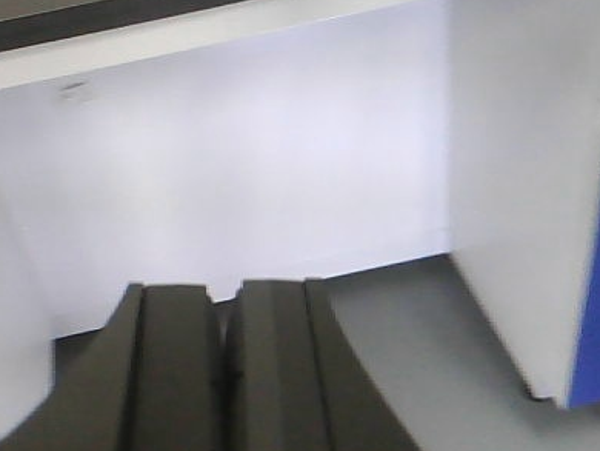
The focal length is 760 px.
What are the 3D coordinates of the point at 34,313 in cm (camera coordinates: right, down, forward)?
(-37.7, 12.6, 107.4)

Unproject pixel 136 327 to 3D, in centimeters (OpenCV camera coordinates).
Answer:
(-2.2, 1.4, 10.4)

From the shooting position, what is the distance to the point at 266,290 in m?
0.113

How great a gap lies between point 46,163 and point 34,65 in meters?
0.506

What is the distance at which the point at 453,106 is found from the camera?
3.535 feet

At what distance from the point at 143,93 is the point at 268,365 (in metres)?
0.928

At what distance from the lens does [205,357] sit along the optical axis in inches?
3.97

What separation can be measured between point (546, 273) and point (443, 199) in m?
0.317

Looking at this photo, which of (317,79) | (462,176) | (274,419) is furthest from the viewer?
(462,176)

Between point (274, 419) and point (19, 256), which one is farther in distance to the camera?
point (19, 256)

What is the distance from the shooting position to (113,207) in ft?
3.592

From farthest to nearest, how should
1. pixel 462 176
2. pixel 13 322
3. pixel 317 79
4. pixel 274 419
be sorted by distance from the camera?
pixel 462 176 > pixel 317 79 > pixel 13 322 > pixel 274 419

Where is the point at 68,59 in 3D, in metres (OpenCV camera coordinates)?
(-0.170, -0.122, 0.538)

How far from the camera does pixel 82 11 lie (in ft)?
1.656

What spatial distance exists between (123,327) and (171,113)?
0.938m

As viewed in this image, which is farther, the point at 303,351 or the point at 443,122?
the point at 443,122

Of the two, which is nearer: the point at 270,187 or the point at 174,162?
the point at 174,162

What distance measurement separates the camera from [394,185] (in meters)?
1.204

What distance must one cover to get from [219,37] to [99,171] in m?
0.539

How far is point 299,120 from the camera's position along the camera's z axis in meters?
1.077

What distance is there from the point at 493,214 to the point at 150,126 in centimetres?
47.8

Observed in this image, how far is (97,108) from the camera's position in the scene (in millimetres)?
979

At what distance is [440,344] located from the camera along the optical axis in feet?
3.925
